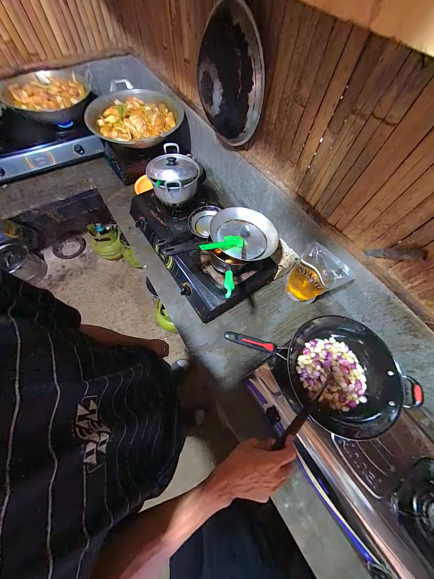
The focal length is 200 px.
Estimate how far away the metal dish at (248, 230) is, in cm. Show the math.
Opposite edges: (210, 234), (278, 234)
Actual span ≈ 25.2 cm
Apparent span = 278 − 210 = 68 px
Depth = focal length × actual span ÷ apparent span = 200 × 25.2 ÷ 68 = 74.1 cm
